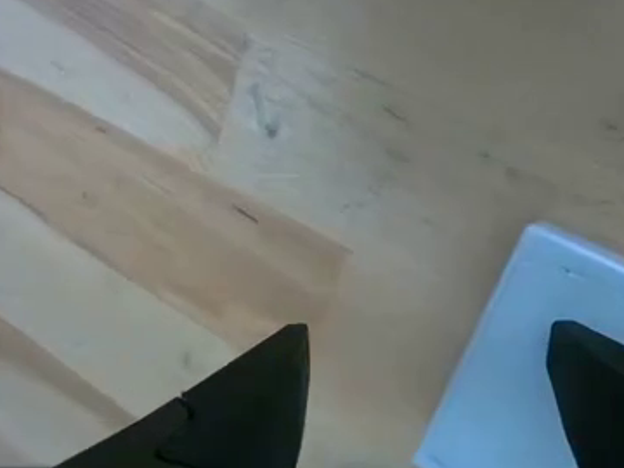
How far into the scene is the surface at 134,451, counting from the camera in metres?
0.063 m.

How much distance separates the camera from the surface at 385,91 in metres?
0.138 m.

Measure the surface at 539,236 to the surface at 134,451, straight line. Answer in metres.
0.081 m.

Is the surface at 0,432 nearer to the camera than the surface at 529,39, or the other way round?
The surface at 529,39.

